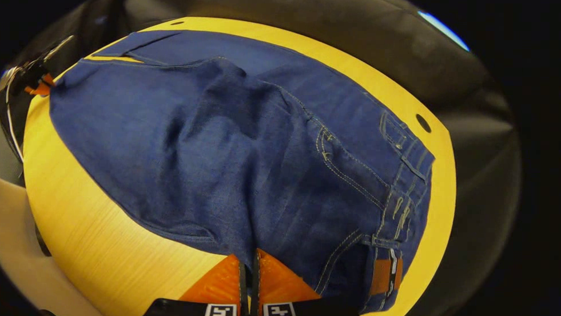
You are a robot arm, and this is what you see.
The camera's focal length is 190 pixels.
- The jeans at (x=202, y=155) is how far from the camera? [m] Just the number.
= 0.164
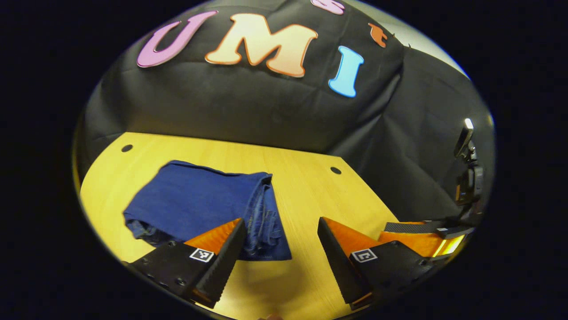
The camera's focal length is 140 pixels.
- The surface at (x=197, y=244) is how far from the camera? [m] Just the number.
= 0.081
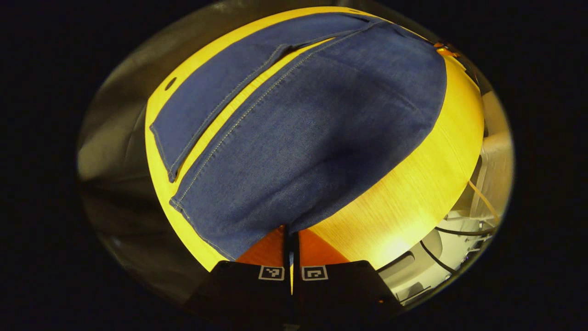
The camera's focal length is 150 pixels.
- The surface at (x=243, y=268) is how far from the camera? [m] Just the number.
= 0.060
